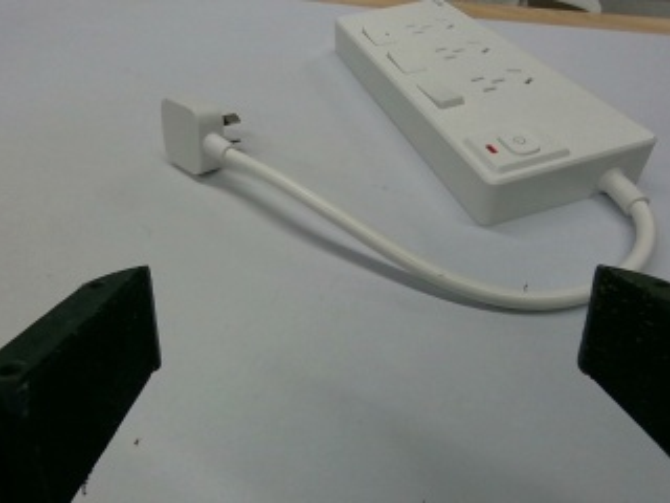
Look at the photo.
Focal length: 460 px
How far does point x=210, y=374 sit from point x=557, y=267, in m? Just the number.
0.14

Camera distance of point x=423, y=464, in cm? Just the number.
14

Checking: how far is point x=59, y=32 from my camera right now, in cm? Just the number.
43

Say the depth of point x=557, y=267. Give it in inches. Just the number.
7

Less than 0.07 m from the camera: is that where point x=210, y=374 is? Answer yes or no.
No

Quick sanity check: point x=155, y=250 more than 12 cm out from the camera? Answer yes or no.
Yes

